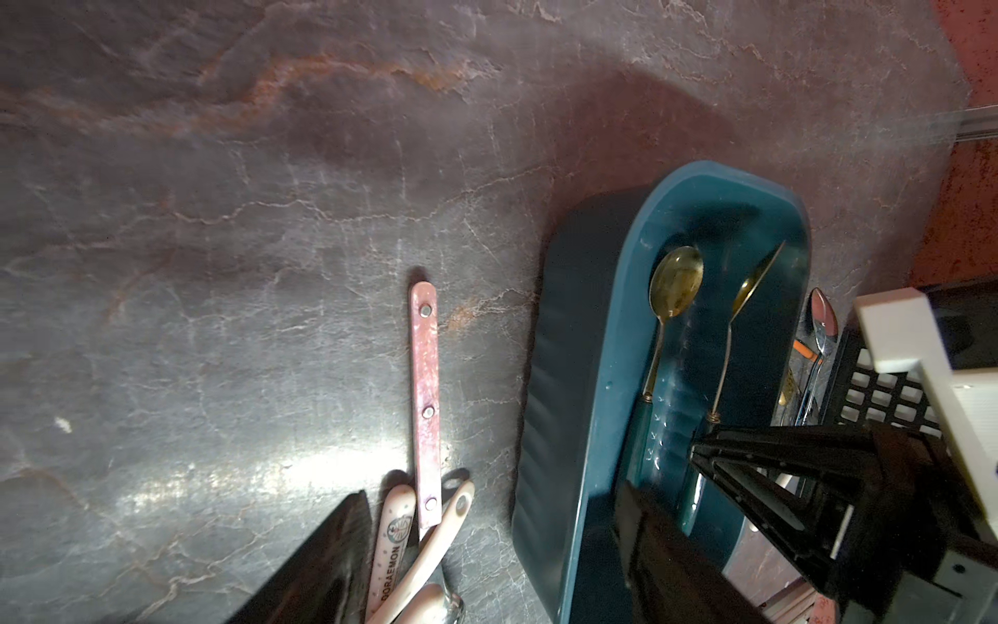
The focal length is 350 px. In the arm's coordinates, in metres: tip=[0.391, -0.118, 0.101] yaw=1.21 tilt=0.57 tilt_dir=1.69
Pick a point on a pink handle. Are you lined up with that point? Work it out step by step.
Pink handle: pixel (424, 293)
Going straight down, the gripper lands at: (412, 393)
Offset right in the image ≈ 0.008 m
Offset up in the image ≈ 0.042 m
Image right, in the arm's axes = (cos(yaw), sin(yaw)) = (cos(1.21), sin(1.21)) = (0.353, 0.936)
Image up, in the arm's axes = (-sin(yaw), cos(yaw)) = (-0.936, 0.353)
Move = offset right * image right + offset up * image up = 0.008 * (0.353, 0.936) + 0.042 * (-0.936, 0.353) = (-0.036, 0.022) m
Target = tip + move = (0.391, -0.118) + (-0.036, 0.022) = (0.355, -0.096) m
Distance to move = sqrt((-0.036)^2 + 0.022^2) = 0.042 m
Lined up (within 0.02 m)? 0.042 >= 0.02, so no
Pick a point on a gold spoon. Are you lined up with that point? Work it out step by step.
Gold spoon: pixel (677, 276)
Going straight down, the gripper lands at: (412, 393)
Offset right in the image ≈ 0.181 m
Offset up in the image ≈ 0.039 m
Image right, in the arm's axes = (cos(yaw), sin(yaw)) = (cos(1.21), sin(1.21)) = (0.353, 0.936)
Image up, in the arm's axes = (-sin(yaw), cos(yaw)) = (-0.936, 0.353)
Move = offset right * image right + offset up * image up = 0.181 * (0.353, 0.936) + 0.039 * (-0.936, 0.353) = (0.027, 0.183) m
Target = tip + move = (0.391, -0.118) + (0.027, 0.183) = (0.418, 0.065) m
Distance to move = sqrt(0.027^2 + 0.183^2) = 0.185 m
Lined up (within 0.02 m)? 0.185 >= 0.02, so no
